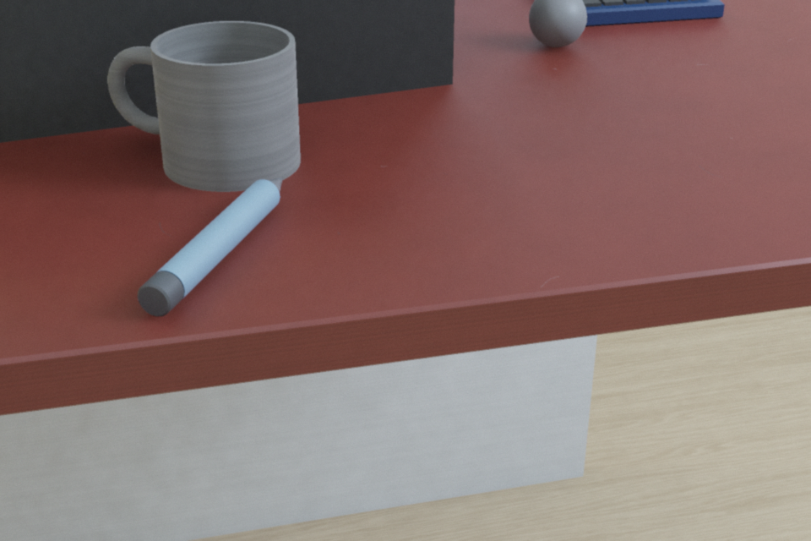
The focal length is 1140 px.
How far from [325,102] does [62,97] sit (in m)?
0.172

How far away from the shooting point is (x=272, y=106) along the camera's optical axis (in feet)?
2.109

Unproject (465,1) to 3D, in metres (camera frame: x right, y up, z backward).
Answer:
(0.052, 0.234, -0.995)

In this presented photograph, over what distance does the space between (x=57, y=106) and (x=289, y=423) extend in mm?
1033

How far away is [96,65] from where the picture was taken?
2.348 feet

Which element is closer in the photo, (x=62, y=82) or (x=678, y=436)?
(x=62, y=82)

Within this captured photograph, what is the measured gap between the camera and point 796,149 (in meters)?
0.711

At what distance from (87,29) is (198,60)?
0.074 meters

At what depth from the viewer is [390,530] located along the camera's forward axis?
5.828 ft

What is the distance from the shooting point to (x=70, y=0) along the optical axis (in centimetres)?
69.2

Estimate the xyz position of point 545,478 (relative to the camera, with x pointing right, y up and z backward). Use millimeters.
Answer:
(229, -341, -1874)

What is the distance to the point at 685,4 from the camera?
0.940 metres

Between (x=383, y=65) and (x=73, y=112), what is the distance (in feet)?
0.682

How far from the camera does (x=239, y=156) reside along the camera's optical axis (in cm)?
64.5

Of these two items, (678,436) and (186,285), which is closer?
(186,285)

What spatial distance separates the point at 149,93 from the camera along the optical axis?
736mm

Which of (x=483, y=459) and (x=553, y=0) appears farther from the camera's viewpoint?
(x=483, y=459)
